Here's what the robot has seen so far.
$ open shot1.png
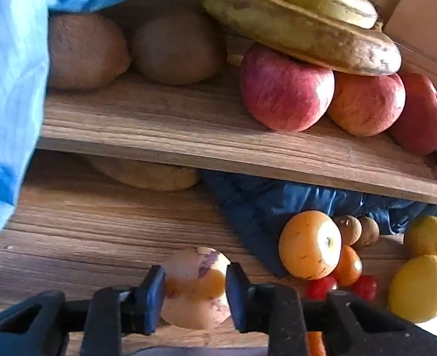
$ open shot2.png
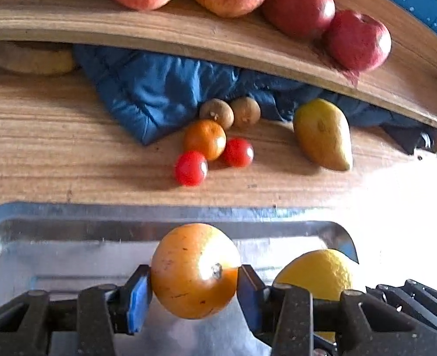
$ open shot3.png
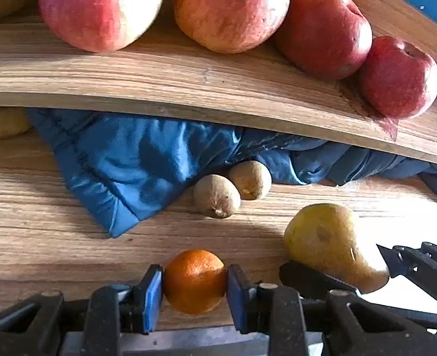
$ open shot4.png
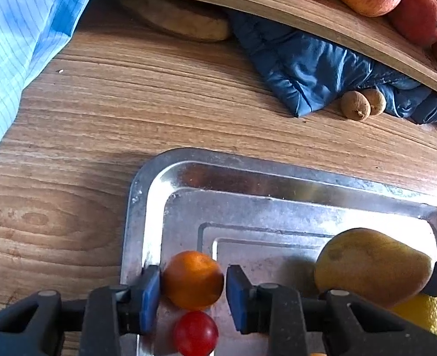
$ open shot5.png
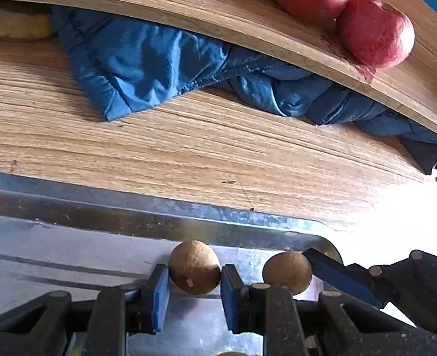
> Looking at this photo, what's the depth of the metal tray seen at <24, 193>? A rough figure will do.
roughly 15 centimetres
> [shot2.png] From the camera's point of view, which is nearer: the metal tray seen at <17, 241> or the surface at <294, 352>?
the surface at <294, 352>
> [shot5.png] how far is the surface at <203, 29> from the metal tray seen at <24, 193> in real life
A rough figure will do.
roughly 15 centimetres
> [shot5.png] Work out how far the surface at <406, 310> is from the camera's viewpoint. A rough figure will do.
roughly 14 centimetres
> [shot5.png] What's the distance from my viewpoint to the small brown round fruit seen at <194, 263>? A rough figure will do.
roughly 15 centimetres
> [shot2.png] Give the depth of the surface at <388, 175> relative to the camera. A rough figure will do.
roughly 35 centimetres
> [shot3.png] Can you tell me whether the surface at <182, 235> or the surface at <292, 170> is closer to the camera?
the surface at <182, 235>
